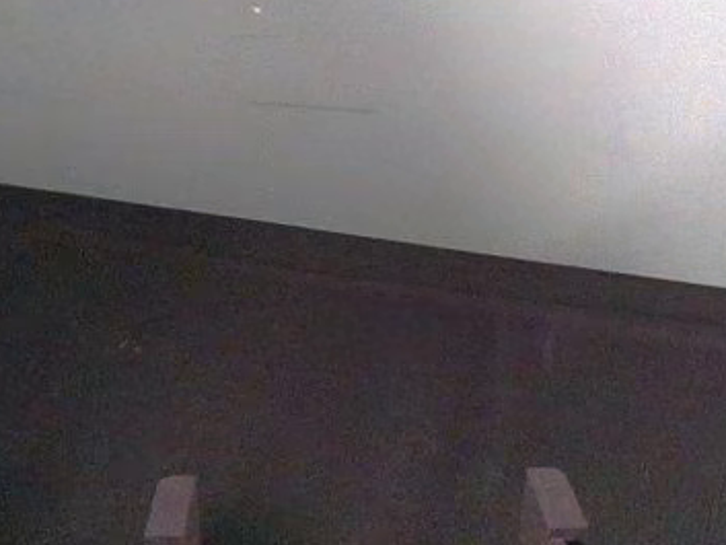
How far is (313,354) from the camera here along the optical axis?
0.365 meters

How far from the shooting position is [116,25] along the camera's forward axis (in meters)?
0.750

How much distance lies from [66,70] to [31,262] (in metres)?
0.435

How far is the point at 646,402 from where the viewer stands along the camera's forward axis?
0.342 metres

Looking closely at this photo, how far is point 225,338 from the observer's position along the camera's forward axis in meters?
0.375

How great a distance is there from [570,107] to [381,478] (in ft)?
1.531

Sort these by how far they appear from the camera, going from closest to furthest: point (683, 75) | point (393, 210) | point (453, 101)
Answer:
point (683, 75) → point (453, 101) → point (393, 210)

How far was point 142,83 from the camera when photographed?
776mm

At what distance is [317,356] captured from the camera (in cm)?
36.4

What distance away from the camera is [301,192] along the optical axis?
0.799 metres

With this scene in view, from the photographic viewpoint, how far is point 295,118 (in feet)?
2.476

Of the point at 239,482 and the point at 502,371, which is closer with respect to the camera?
the point at 239,482

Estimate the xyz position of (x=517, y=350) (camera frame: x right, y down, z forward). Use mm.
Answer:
(67, 34, 368)

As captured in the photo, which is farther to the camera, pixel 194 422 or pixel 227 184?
pixel 227 184

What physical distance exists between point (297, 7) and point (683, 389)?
485mm

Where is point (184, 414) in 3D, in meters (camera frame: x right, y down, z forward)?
(-0.074, 0.058, 0.334)

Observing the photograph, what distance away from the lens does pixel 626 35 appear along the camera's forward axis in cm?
64.2

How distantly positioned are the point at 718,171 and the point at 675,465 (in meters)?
0.440

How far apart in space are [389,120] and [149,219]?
0.328m

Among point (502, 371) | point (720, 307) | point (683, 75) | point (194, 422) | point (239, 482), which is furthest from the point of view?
point (683, 75)

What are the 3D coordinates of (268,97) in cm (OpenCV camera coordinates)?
(-9.0, -16.5, 75.0)

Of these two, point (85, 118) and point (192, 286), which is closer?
point (192, 286)

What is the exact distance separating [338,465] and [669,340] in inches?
6.37
